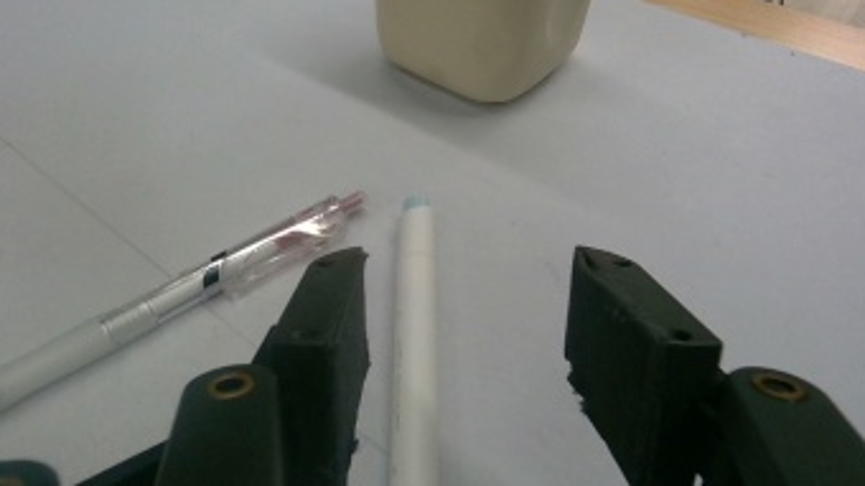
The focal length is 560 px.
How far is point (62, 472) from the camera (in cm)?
14.6
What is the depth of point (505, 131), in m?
0.244
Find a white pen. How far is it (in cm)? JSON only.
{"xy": [413, 377], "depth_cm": 15.8}
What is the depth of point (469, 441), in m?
0.154
